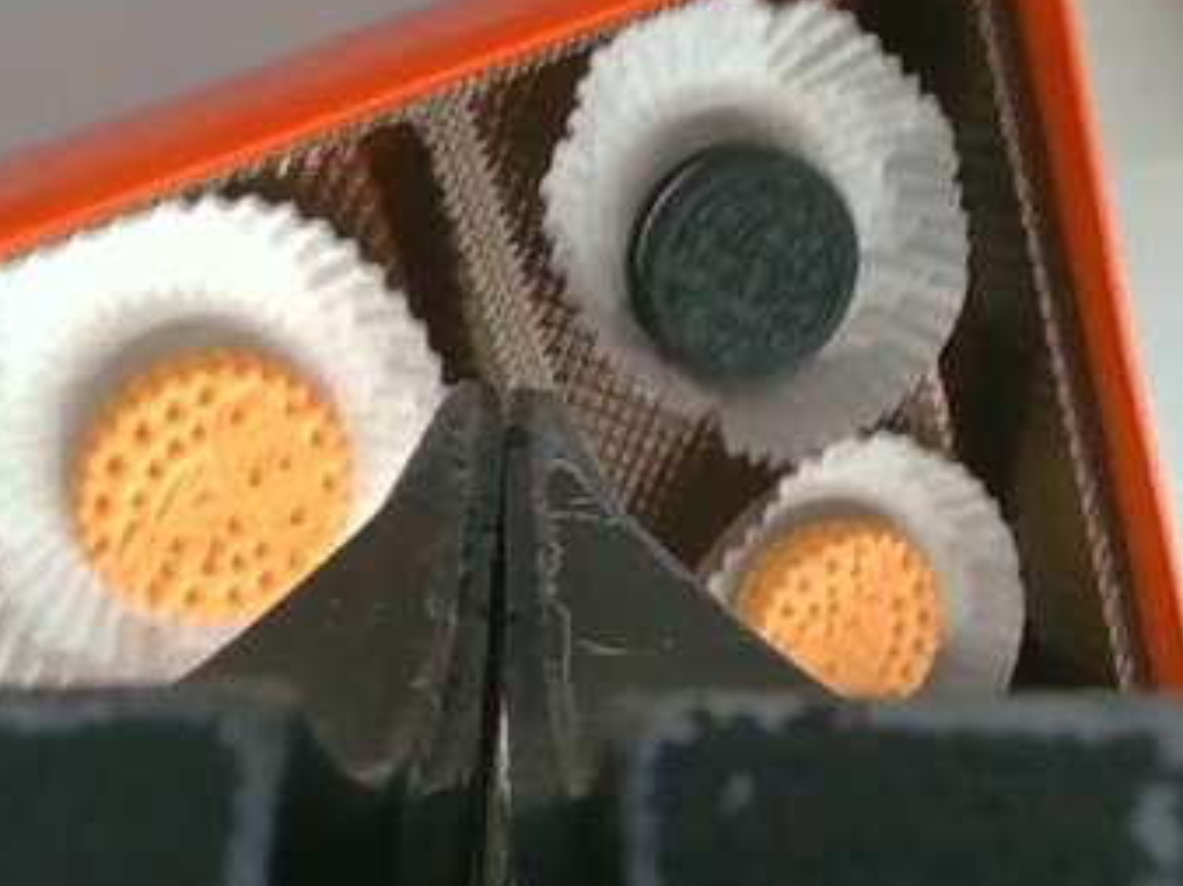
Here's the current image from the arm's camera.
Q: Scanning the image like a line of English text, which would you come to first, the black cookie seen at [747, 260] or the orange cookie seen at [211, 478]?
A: the orange cookie
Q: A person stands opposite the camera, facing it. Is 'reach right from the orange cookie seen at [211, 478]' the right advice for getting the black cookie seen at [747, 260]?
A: no
